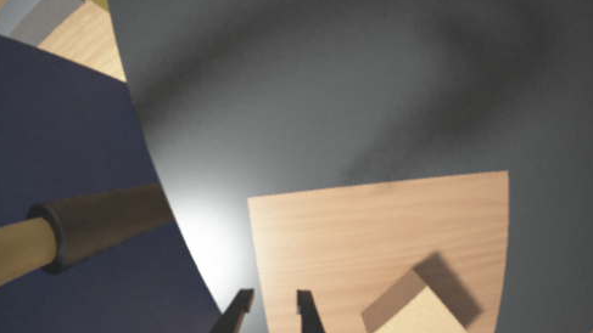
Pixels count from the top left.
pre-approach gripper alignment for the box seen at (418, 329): 11.4 centimetres right, 7.1 centimetres down
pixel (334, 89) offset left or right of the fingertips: 4.2 centimetres right
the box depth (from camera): 20.5 centimetres
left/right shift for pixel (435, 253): 14.1 centimetres right
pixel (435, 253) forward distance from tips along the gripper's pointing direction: 10.5 centimetres
